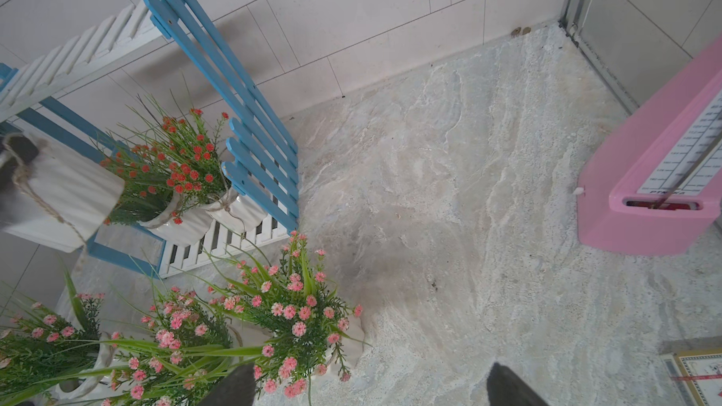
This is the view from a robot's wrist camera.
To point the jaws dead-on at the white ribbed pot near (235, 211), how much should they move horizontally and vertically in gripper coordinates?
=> 21.9 cm to the left, then 8.6 cm down
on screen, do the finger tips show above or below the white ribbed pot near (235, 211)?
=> Below
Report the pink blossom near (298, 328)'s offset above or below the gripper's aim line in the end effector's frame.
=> 8.3 cm down
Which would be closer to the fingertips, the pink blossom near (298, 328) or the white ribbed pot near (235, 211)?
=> The pink blossom
